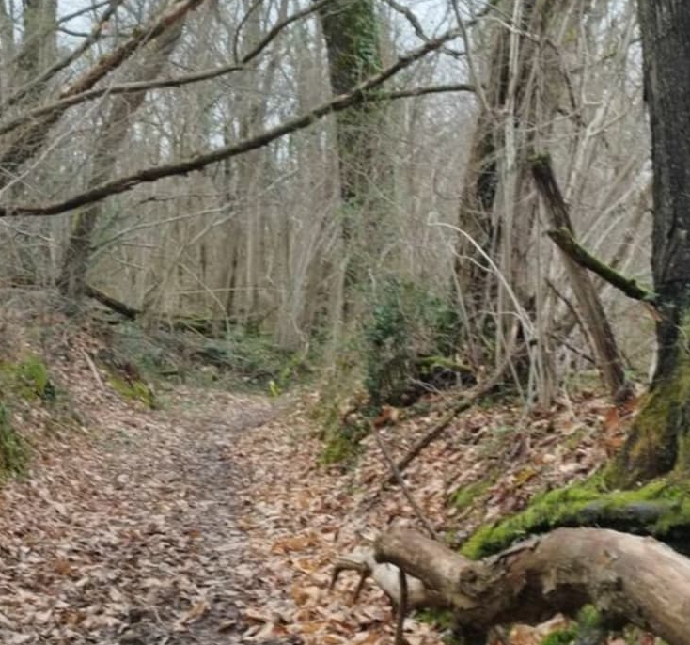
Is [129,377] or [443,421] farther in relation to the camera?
[129,377]

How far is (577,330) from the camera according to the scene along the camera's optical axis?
9651 millimetres

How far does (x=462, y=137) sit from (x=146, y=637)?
7.67 metres

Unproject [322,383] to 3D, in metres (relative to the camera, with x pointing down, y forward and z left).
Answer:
(0.88, 16.90, 0.32)

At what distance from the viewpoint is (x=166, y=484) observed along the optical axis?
1316cm

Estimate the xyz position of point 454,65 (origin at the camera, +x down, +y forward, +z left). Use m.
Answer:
(-3.12, 15.50, -1.34)

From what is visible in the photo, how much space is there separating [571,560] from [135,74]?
513 inches

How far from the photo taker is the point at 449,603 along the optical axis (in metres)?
4.54

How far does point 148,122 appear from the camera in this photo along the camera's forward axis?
25.8 m

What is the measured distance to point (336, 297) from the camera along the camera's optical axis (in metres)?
17.3

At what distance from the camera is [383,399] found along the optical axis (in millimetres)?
12025

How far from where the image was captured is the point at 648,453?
583 cm

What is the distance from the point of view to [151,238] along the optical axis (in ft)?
97.4

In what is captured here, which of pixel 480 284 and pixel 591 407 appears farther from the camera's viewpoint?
pixel 480 284

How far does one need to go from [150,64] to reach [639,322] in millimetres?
8388

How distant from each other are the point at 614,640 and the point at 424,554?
1.09 metres

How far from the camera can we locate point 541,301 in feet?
29.8

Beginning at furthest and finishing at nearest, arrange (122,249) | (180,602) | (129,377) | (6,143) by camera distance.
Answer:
(122,249), (129,377), (6,143), (180,602)

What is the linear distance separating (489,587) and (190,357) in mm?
22959

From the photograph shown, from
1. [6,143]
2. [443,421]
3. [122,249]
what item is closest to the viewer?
[443,421]

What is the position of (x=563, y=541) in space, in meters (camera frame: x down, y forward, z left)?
(0.73, 3.91, -0.72)

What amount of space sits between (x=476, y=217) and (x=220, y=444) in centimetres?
801

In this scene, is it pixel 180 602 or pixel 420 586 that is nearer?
pixel 420 586
